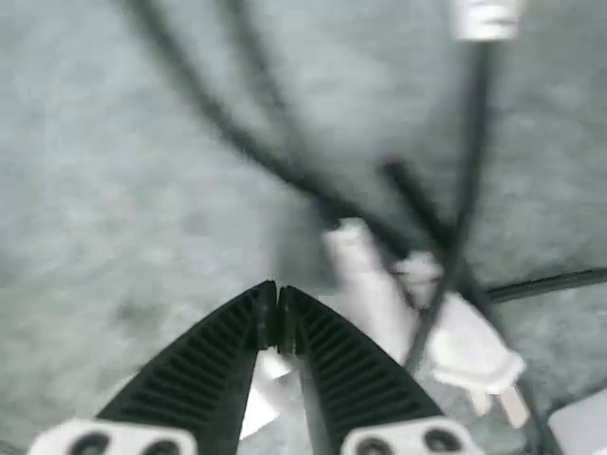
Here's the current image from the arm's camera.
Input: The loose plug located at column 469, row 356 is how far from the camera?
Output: Roughly 11.8 cm
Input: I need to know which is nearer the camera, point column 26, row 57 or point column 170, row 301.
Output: Point column 26, row 57
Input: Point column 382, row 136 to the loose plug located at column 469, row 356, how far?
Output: Roughly 6.5 cm
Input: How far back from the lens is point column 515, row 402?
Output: Roughly 14.4 cm
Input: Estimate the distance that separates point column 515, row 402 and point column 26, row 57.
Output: Roughly 17.2 cm
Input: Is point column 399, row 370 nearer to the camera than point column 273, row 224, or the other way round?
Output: Point column 399, row 370
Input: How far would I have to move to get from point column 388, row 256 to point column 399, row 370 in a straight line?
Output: Roughly 3.6 cm
